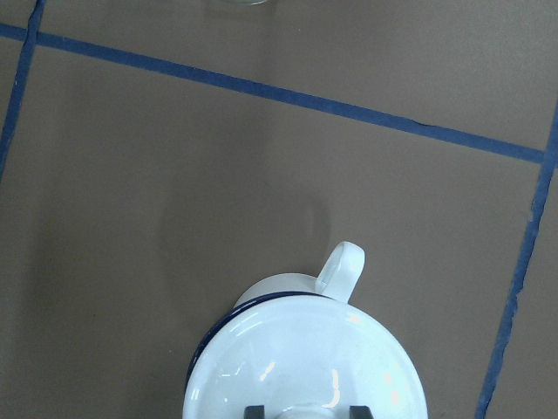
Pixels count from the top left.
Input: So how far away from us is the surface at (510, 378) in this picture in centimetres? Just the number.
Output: 29.5
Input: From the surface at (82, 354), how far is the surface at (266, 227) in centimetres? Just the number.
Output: 17.0
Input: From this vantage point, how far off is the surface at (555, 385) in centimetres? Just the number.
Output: 29.4
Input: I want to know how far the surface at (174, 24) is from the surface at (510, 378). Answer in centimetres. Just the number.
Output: 35.7
